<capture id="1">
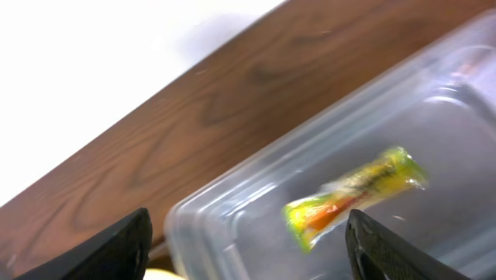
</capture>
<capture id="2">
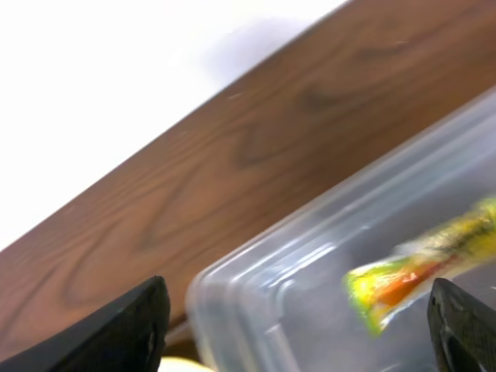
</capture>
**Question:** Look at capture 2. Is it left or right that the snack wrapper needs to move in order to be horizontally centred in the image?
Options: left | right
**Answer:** left

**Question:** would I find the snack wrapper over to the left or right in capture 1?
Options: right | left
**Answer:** right

